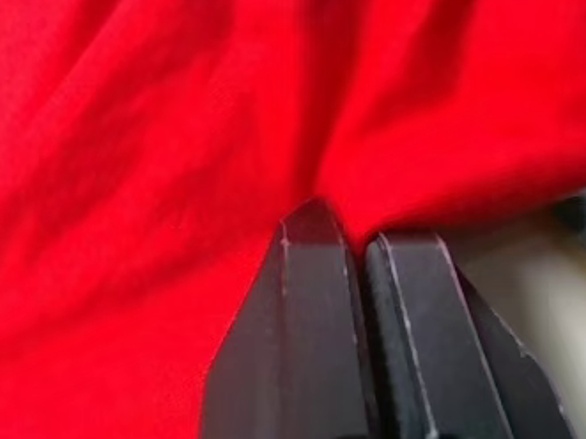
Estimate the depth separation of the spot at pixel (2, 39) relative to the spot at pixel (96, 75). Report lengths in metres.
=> 0.020 metres.
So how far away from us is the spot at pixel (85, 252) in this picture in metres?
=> 0.109 metres.
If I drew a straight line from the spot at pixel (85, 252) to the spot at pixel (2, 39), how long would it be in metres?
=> 0.056 metres.
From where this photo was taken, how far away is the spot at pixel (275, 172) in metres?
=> 0.105 metres.
